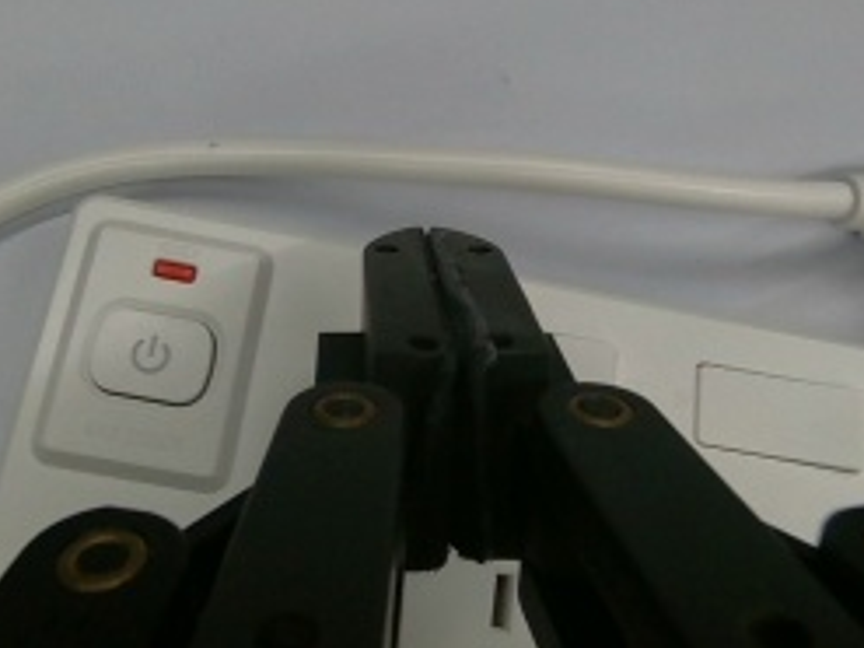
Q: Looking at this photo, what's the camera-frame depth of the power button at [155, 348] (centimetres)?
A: 11.6 cm.
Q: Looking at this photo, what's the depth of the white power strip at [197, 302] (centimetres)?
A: 11.9 cm.
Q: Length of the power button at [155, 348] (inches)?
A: 0.7 in.
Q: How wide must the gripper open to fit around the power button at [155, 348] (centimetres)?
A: 1.3 cm.
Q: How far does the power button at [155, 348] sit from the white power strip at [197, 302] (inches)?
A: 0.4 in.
